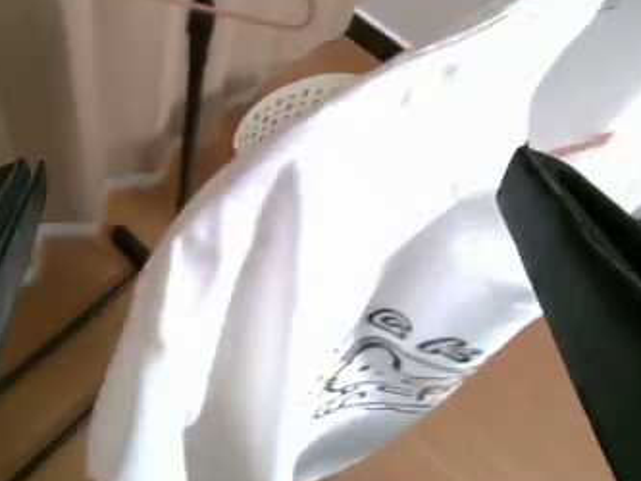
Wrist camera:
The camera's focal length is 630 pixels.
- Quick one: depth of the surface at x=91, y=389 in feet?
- 4.2 feet
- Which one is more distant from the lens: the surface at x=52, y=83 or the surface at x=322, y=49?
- the surface at x=322, y=49
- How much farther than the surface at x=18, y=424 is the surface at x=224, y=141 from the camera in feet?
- 1.5 feet
